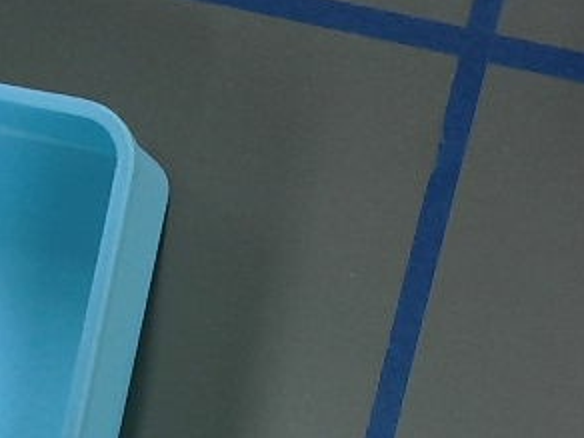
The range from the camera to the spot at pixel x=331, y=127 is 339 millimetres.
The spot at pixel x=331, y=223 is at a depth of 339 millimetres.
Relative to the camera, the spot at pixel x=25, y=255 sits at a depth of 342 millimetres.
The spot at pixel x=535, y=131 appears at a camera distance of 336 millimetres.
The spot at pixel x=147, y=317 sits 341 millimetres from the camera.
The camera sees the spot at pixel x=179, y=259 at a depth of 341 millimetres.
